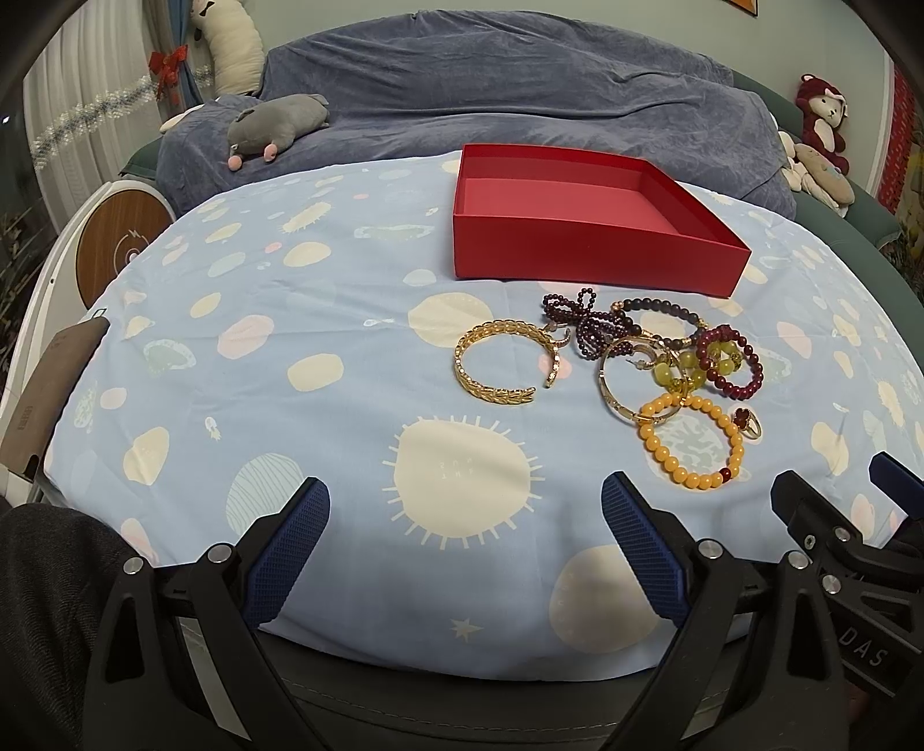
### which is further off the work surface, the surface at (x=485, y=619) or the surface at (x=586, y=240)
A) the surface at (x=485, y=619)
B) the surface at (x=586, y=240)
B

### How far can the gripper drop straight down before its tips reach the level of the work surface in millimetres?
24 millimetres

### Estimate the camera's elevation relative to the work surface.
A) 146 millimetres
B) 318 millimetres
A

